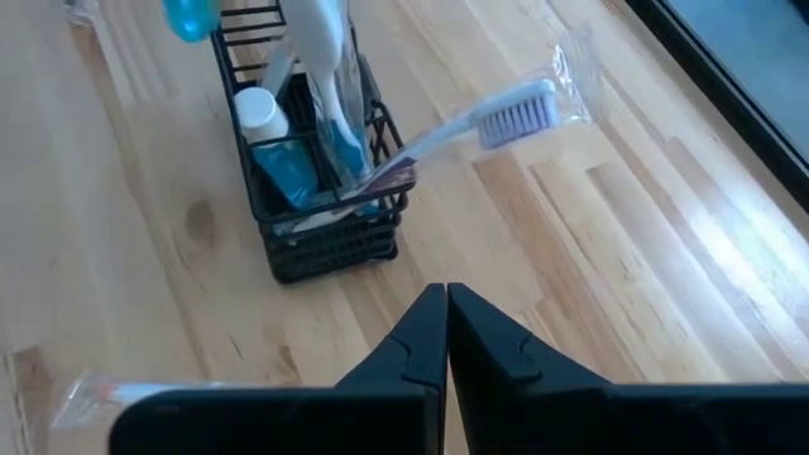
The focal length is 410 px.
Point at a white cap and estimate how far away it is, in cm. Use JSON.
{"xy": [262, 118], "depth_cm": 18.9}
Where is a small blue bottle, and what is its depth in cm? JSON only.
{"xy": [282, 158], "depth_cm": 22.0}
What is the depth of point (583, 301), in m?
0.29
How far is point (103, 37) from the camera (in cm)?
30.6
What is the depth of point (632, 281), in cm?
30.9
